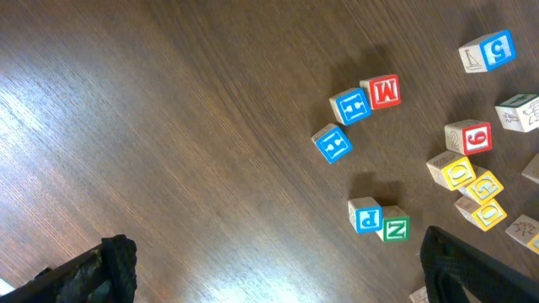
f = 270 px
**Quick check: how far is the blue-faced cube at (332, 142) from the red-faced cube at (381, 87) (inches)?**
2.9 inches

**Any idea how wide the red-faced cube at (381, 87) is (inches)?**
1.3 inches

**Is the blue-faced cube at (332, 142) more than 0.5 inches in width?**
Yes

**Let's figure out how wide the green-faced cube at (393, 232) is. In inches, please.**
1.2 inches

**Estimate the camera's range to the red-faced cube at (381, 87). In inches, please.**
10.9 inches

